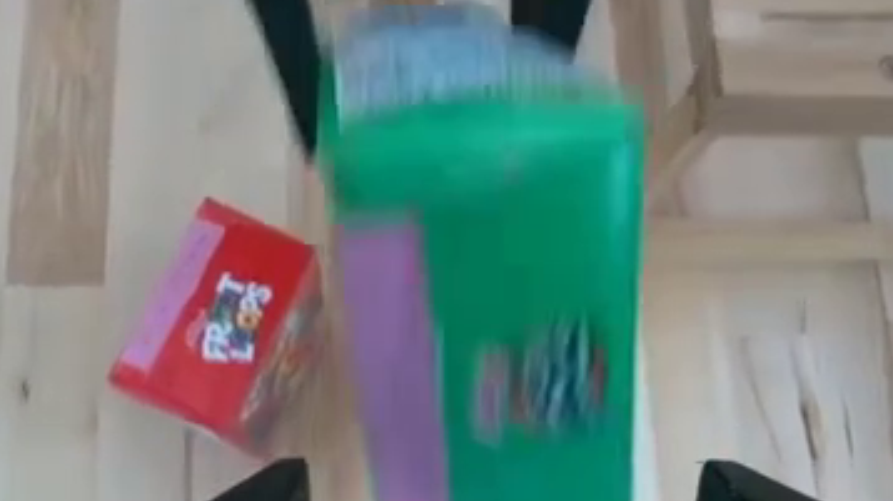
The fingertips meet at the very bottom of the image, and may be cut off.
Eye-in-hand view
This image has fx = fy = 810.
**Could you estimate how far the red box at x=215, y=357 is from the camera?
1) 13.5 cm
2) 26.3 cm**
2)

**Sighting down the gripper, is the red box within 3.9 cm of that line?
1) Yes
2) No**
2)

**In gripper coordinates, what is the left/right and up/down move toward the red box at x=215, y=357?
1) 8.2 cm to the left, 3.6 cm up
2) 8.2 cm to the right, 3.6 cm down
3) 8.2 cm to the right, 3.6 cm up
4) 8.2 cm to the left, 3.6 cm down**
4)

